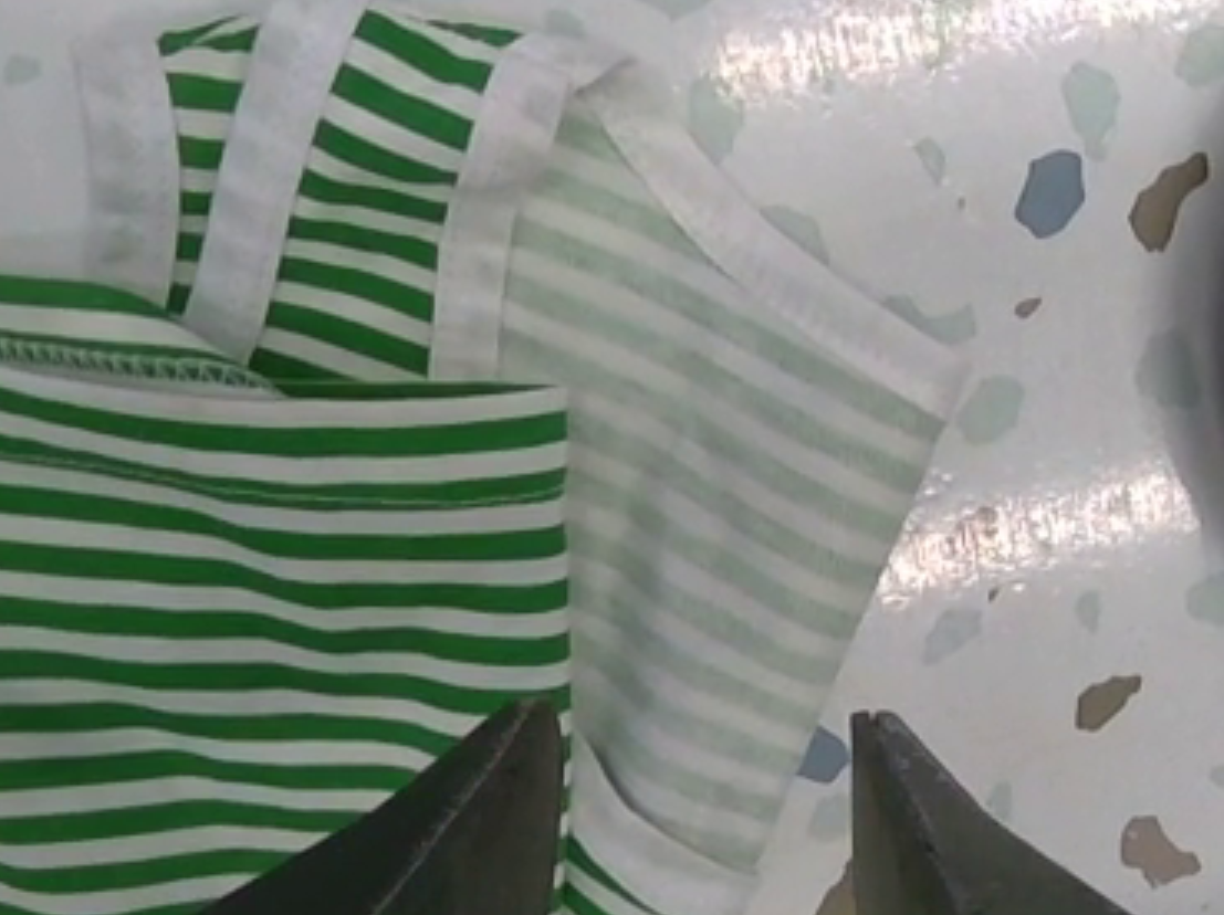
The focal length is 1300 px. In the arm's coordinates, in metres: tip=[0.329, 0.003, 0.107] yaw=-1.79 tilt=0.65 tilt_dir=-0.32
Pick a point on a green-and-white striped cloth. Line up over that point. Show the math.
Green-and-white striped cloth: pixel (91, 608)
Going straight down, the gripper lands at: (685, 565)
Offset right in the image ≈ -0.099 m
Offset up in the image ≈ -0.005 m
Image right, in the arm's axes = (cos(yaw), sin(yaw)) = (cos(-1.79), sin(-1.79)) = (-0.217, -0.976)
Image up, in the arm's axes = (-sin(yaw), cos(yaw)) = (0.976, -0.217)
Move = offset right * image right + offset up * image up = -0.099 * (-0.217, -0.976) + (-0.005) * (0.976, -0.217) = (0.017, 0.098) m
Goal = tip + move = (0.329, 0.003) + (0.017, 0.098) = (0.346, 0.101) m
Length of the move = sqrt(0.017^2 + 0.098^2) = 0.099 m
Lined up to begin with (within 0.02 m)? 0.099 >= 0.02, so no
